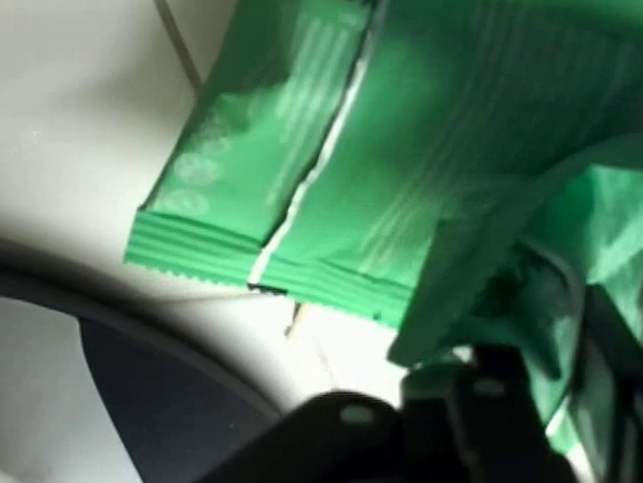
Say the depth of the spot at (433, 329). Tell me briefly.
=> 15.1 cm or so.
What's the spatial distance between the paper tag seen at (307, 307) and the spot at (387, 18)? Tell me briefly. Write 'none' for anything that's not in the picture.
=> none
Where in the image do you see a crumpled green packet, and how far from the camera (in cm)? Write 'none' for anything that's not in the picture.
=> (610, 205), 15.8 cm
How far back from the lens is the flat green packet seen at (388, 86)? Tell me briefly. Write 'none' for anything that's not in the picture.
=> 17.0 cm, roughly.
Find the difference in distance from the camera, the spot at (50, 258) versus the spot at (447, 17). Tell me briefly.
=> Something like 9.1 cm.
